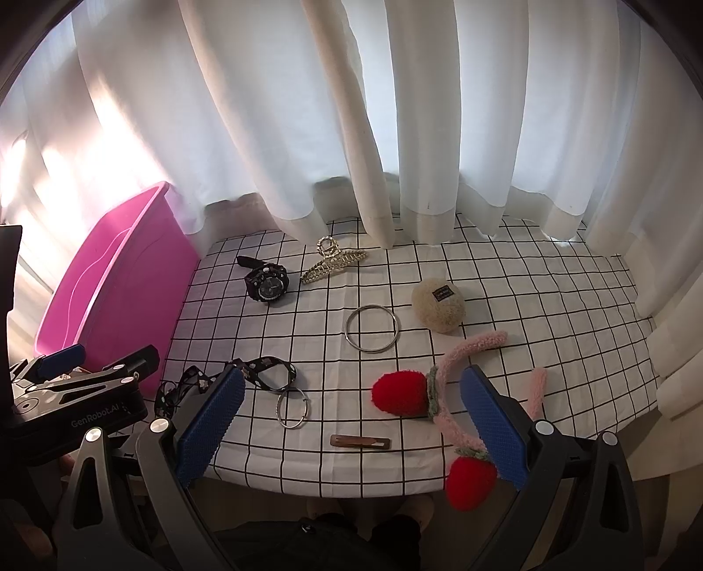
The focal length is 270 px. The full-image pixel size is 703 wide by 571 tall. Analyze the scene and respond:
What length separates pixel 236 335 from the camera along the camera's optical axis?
1.271 feet

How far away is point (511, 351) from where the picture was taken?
315 mm

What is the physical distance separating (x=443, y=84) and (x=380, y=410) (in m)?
0.39

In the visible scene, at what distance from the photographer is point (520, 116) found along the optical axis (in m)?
0.24

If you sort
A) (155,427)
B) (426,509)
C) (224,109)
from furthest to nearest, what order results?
(426,509), (224,109), (155,427)

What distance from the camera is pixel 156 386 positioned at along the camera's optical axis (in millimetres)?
344

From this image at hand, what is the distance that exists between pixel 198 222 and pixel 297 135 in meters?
0.25

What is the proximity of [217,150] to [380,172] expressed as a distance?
29.2 cm

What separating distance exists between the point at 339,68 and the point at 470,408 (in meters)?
0.32

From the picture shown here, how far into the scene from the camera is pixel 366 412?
0.994 ft

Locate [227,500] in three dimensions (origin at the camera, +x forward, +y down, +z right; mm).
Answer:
(803, 835, -519)

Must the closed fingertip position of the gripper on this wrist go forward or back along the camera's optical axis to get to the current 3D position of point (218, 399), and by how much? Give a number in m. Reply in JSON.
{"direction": "back", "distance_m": 0.043}

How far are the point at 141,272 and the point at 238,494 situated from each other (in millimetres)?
992

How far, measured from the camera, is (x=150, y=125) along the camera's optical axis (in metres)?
0.27

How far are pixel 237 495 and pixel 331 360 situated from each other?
973 millimetres

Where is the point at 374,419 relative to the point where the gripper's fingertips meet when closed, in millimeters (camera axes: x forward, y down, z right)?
(168, 105, 24)

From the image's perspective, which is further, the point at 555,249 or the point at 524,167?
the point at 555,249

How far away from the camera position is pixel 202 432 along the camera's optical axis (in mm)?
72

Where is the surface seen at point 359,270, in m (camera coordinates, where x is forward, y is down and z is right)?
(0.424, -0.045, 0.011)

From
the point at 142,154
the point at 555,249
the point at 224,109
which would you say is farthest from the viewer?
the point at 555,249

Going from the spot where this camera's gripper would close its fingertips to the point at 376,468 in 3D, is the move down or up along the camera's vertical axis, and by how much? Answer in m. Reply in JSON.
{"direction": "down", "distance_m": 0.154}

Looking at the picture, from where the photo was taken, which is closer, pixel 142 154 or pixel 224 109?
pixel 224 109

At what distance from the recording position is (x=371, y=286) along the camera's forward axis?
0.41 m

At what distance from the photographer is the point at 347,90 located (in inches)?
9.03

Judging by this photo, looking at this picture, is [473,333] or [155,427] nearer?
[155,427]

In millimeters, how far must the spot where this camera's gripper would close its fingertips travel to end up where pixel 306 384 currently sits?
223

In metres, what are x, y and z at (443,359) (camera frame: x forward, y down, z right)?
(0.299, 0.070, 0.106)
